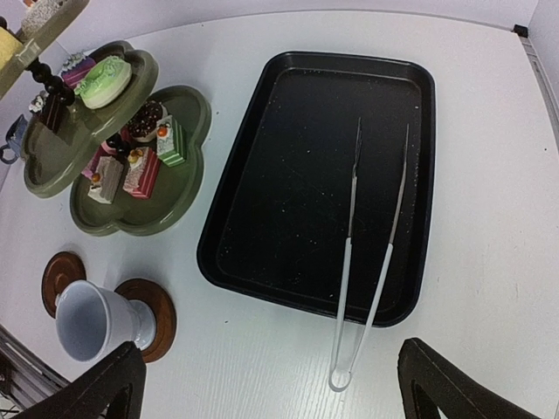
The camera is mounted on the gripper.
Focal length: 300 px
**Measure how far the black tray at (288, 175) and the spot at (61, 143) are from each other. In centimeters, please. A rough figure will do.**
29 cm

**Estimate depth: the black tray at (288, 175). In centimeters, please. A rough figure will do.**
36 cm

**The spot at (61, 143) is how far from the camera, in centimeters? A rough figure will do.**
30 cm

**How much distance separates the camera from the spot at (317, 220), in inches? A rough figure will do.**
13 in

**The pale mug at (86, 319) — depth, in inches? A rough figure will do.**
11 in

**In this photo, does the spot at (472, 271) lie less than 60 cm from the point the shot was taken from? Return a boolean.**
true

